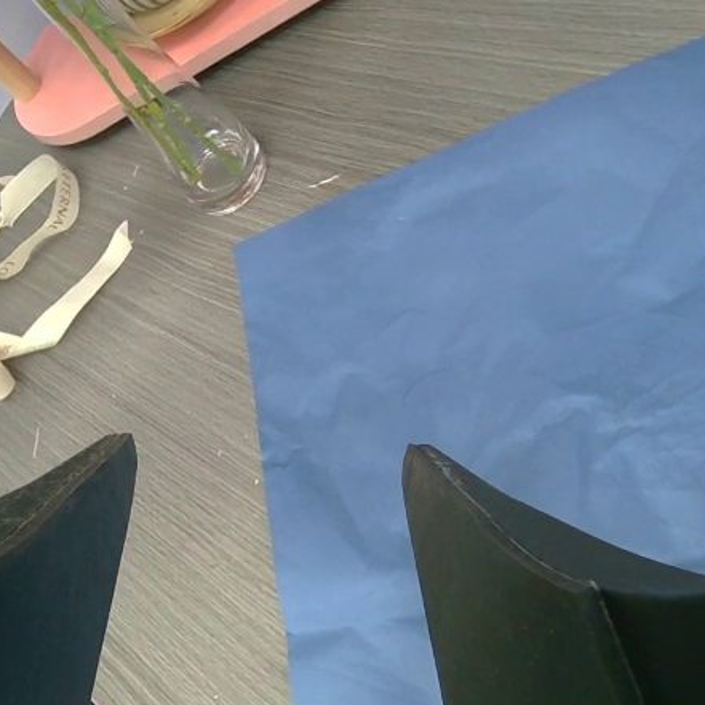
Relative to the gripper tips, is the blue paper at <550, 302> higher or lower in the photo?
higher
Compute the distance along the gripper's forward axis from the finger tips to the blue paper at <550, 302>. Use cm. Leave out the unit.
17.1
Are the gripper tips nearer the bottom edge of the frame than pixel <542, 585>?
no
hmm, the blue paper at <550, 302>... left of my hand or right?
right
